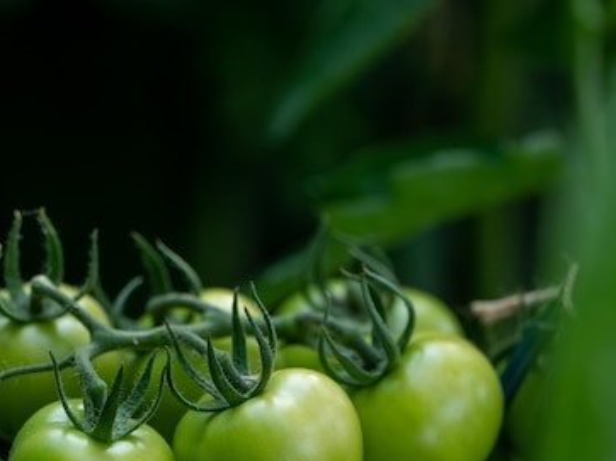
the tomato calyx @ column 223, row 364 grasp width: 0.03 m.
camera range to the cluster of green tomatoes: 0.45 m.
